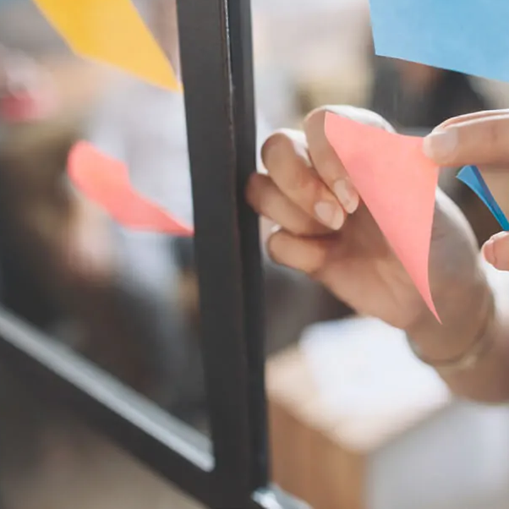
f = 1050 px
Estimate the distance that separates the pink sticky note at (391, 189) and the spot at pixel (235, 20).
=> approx. 9.4 centimetres
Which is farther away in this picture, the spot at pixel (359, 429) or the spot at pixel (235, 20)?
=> the spot at pixel (359, 429)
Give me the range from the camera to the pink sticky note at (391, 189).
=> approx. 36.0 centimetres
